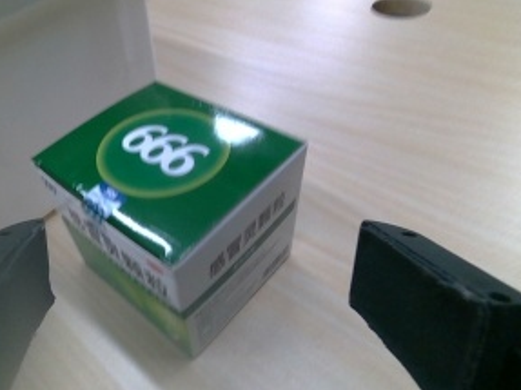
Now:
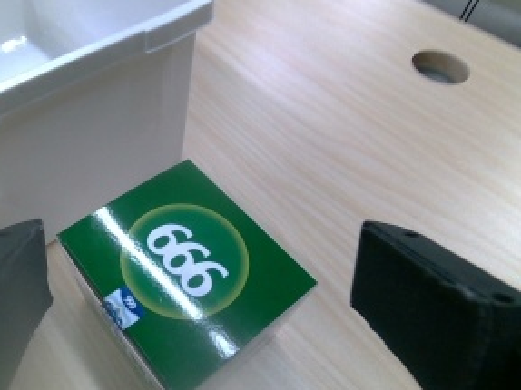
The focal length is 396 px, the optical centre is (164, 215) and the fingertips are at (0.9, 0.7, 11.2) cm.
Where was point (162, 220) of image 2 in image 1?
[135, 125]
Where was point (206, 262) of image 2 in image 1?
[185, 147]
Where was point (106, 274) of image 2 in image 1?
[82, 175]
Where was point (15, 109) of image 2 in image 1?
out of view
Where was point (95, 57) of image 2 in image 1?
out of view
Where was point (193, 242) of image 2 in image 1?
[170, 135]
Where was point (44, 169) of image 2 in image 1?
[16, 117]
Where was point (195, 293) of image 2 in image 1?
[176, 172]
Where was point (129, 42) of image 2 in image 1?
out of view
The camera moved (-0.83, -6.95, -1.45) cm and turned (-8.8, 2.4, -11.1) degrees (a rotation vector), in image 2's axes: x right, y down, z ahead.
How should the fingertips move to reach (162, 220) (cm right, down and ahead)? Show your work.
Match in image 1: (135, 125)
Lens distortion: small
Corrected for the turn = (135, 125) rotated by (8.8, -2.4, 11.1) degrees = (141, 52)
Parallax in y = 52 - 220 = -168 px
Pixels from centre = 52 - 215 = -163 px
Depth = (focal length × move down - pixels from centre × move ahead) / parallax = (396 × (-6.95) - (-163) × (-1.45)) / (-168) = (-2752.2 - 236.35) / (-168) = -2988.55 / (-168) = 17.8 cm
Right of the camera = (x - centre x) × depth / focal length = (162 - 164) × 17.8 / 396 = -0.1 cm
Down from the camera = (y - centre y) × depth / focal length = (220 - 215) × 17.8 / 396 = 0.2 cm
Offset = (right, down, depth) - fingertips = (-0.1, 0.2, 17.8) - (0.9, 0.7, 11.2) = (-1.0, -0.5, 6.6) cm
Between the fingers? no
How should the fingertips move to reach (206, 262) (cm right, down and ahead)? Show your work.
Match in image 1: (185, 147)
Lens distortion: small
Corrected for the turn = (185, 147) rotated by (8.8, -2.4, 11.1) degrees = (188, 87)
Parallax in y = 87 - 262 = -175 px
Pixels from centre = 87 - 215 = -128 px
Depth = (focal length × move down - pixels from centre × move ahead) / parallax = (396 × (-6.95) - (-128) × (-1.45)) / (-175) = (-2752.2 - 185.6) / (-175) = -2937.8 / (-175) = 16.8 cm
Right of the camera = (x - centre x) × depth / focal length = (206 - 164) × 16.8 / 396 = 1.8 cm
Down from the camera = (y - centre y) × depth / focal length = (262 - 215) × 16.8 / 396 = 2.0 cm
Offset = (right, down, depth) - fingertips = (1.8, 2.0, 16.8) - (0.9, 0.7, 11.2) = (0.9, 1.3, 5.6) cm
Between the fingers? no
